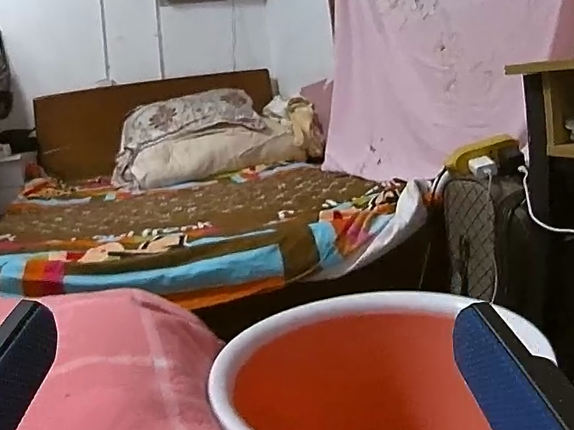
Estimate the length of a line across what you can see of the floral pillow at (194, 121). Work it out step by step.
Physical size ≈ 74.0 cm
Edges: (118, 153), (251, 99)
Size in the image = √((251 − 118)² + (153 − 99)²) = 144 px
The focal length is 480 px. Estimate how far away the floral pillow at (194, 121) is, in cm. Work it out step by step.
Distance from the camera = focal length × physical size / size in the image = 480 × 74.0 / 144 = 246.7 cm
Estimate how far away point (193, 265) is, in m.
0.845
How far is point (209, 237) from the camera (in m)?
1.125
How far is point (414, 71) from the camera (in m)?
1.559
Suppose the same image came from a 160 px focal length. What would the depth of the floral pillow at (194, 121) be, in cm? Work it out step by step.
Distance from the camera = focal length × physical size / size in the image = 160 × 74.0 / 144 = 82.2 cm
